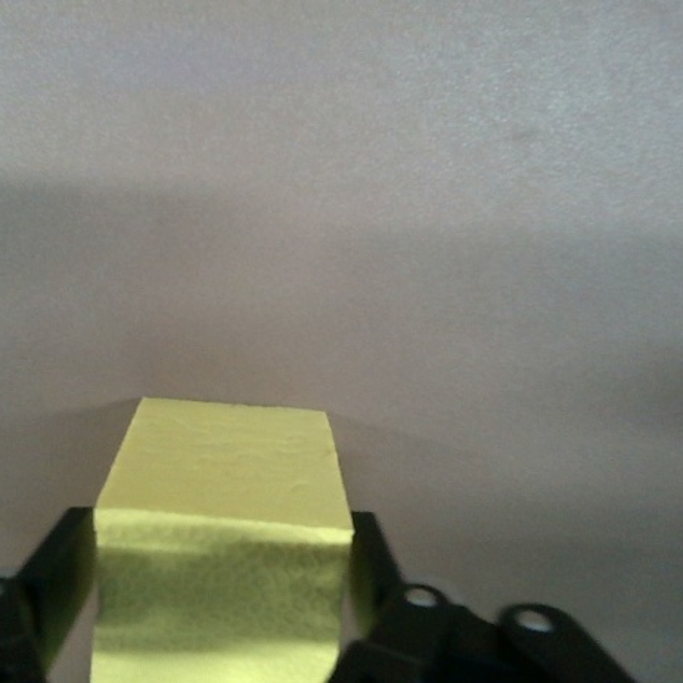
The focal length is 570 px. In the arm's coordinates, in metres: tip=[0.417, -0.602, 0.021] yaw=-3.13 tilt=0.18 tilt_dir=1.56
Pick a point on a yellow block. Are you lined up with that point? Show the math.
Yellow block: pixel (222, 545)
Where the gripper would land: (221, 553)
Gap right in the picture ≈ 0.003 m
Gap up in the picture ≈ 0.027 m
Picture right, in the arm's axes = (cos(yaw), sin(yaw)) = (cos(-3.13), sin(-3.13)) = (-1.000, -0.012)
Picture up, in the arm's axes = (-sin(yaw), cos(yaw)) = (0.012, -1.000)
Move = gap right × picture right + gap up × picture up = 0.003 × (-1.000, -0.012) + 0.027 × (0.012, -1.000) = (-0.003, -0.027) m
Target = tip + move = (0.417, -0.602) + (-0.003, -0.027) = (0.414, -0.629) m
Length of the move = √((-0.003)² + (-0.027)²) = 0.027 m
Lined up (within 0.02 m)? 0.027 ≥ 0.02, so no
